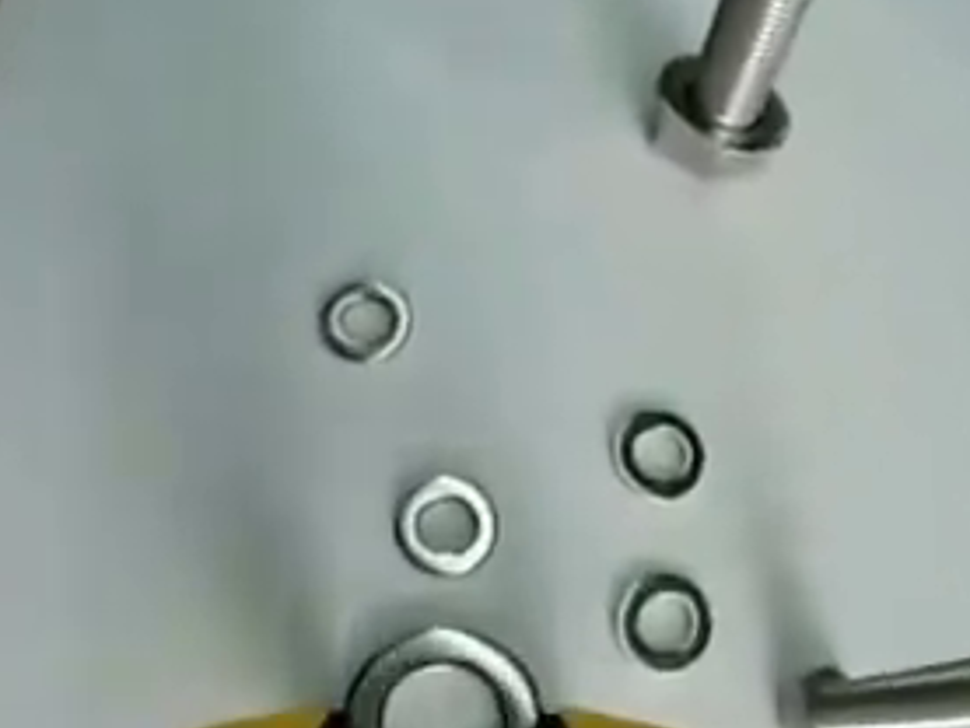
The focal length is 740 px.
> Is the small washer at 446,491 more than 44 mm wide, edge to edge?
Nope
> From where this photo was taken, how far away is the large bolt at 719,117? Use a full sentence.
The distance between the lens and the large bolt at 719,117 is 157 mm.
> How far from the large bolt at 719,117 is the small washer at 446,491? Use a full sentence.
The Euclidean distance from the small washer at 446,491 to the large bolt at 719,117 measures 108 mm.
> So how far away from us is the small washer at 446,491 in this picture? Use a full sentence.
The small washer at 446,491 sits 140 mm from the camera.
